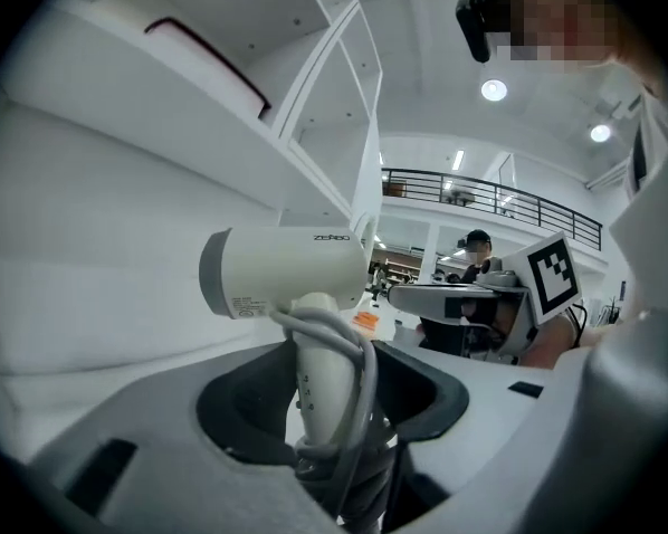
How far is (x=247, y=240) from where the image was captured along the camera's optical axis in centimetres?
11.4

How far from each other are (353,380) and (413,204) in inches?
156.99

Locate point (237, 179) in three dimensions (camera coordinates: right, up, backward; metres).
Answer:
(-0.195, 0.176, -0.287)

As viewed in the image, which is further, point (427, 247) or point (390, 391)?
point (427, 247)

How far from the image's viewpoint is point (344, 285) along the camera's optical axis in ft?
0.413

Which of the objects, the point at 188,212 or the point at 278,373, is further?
the point at 188,212

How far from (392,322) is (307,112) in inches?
52.34

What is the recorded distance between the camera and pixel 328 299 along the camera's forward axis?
0.118 meters

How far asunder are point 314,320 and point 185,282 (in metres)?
0.384

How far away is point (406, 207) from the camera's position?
11.346 ft

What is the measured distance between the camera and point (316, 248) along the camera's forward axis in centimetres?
12.2

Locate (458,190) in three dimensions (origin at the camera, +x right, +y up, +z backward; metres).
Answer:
(2.950, 1.773, -3.238)

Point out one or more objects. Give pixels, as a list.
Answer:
- railed balcony [488, 193]

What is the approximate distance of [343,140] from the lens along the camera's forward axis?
0.431 m

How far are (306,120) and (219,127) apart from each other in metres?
0.459

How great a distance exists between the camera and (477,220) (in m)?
2.789

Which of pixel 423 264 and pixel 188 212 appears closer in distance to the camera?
pixel 188 212

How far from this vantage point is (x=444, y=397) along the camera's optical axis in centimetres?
4.7
